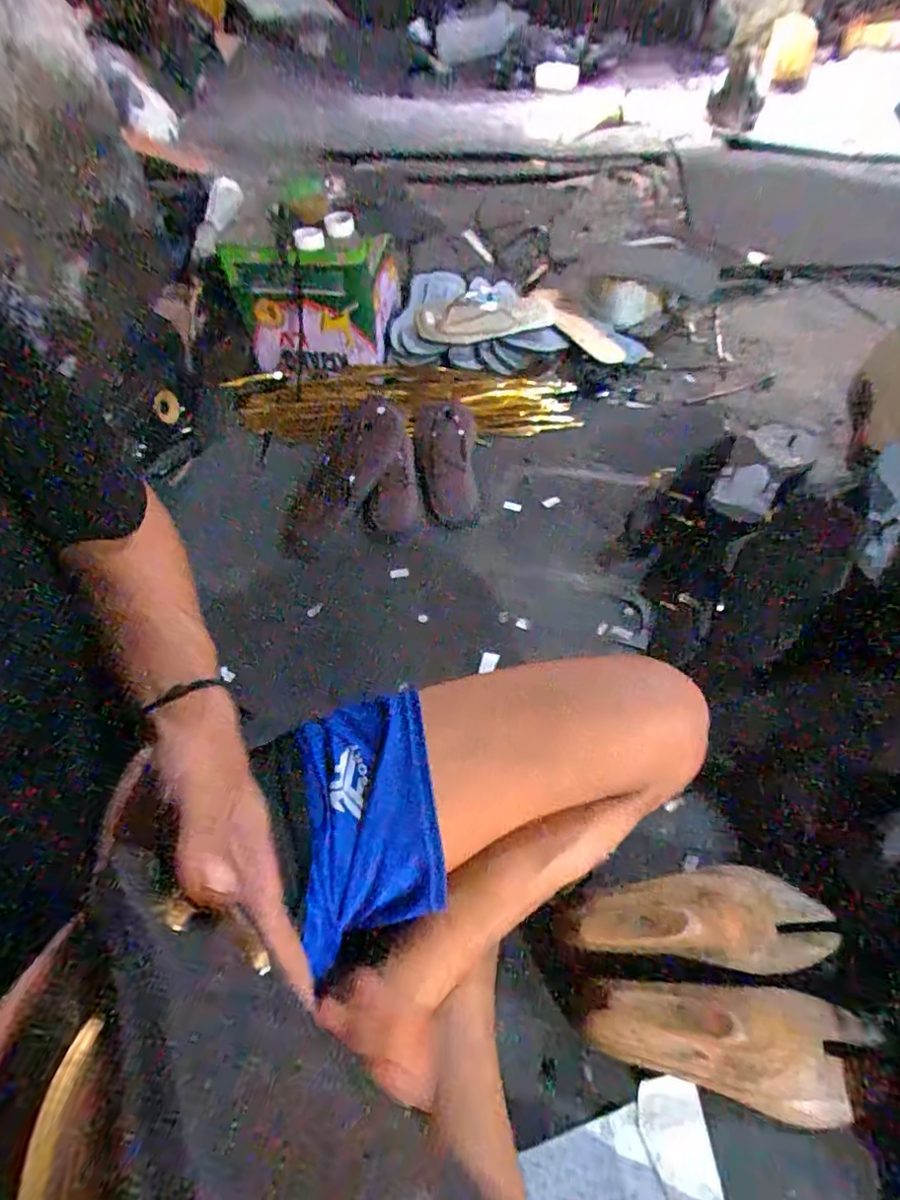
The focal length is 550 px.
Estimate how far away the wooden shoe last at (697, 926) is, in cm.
47.7
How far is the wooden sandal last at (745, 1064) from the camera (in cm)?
43.2
